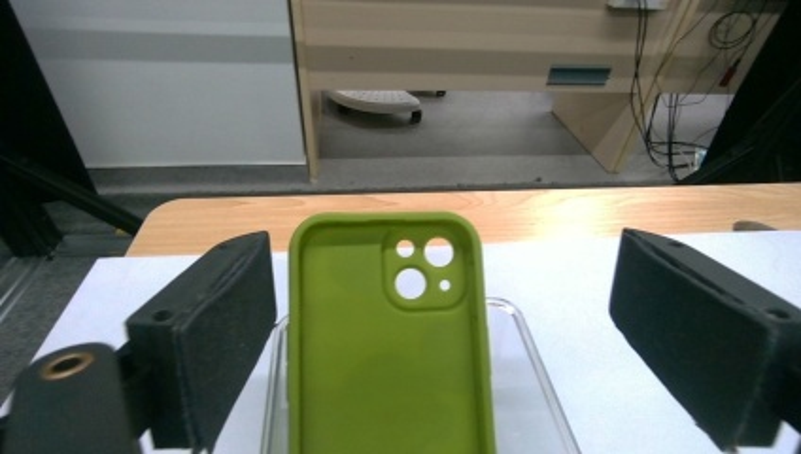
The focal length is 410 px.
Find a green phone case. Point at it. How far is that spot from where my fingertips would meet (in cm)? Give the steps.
Where the fingertips would meet: pixel (436, 253), depth ~ 11.4 cm
Green phone case: pixel (386, 349), depth ~ 16.2 cm
Forward = object depth - fingertip depth = 16.2 - 11.4 = 4.8 cm
Right of the fingertips ~ -1.6 cm
Down from the fingertips ~ 4.1 cm
Straight-line distance = sqrt(forward**2 + right**2 + down**2) = sqrt(4.8**2 + (-1.6)**2 + 4.1**2) = 6.5 cm
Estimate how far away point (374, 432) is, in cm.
15.6
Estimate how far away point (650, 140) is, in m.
1.582
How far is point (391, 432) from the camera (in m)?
0.156
